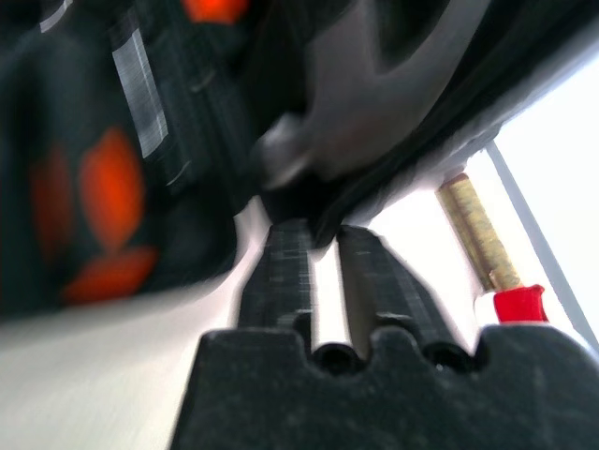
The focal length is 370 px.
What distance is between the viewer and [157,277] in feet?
0.43

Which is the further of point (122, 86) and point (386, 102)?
point (122, 86)

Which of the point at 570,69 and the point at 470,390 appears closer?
the point at 470,390

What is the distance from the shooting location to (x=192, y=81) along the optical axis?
0.16 metres

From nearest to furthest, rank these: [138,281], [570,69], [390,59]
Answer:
[570,69] < [390,59] < [138,281]

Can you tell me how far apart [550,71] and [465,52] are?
0.78 inches

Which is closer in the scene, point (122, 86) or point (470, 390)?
point (470, 390)

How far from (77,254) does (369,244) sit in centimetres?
9.1

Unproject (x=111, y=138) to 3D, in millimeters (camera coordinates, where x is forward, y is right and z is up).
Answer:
(134, -67, 30)

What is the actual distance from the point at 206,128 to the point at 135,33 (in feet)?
0.17

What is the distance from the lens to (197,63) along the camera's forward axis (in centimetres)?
16.1

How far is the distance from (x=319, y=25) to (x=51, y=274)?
11.3 centimetres

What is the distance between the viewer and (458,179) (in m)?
0.46

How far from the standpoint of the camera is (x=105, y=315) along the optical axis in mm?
117

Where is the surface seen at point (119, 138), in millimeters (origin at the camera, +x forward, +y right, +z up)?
(138, -66, 31)

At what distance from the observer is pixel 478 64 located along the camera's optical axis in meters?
0.09

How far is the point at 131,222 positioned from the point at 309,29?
0.295 ft

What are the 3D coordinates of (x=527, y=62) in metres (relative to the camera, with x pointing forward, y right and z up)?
(0.084, 0.053, 0.036)

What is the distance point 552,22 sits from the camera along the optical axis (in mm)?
78

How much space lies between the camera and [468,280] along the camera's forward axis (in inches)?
15.85

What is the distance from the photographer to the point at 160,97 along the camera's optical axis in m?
0.15

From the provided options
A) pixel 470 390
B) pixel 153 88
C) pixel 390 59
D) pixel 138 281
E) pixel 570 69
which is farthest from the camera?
pixel 153 88
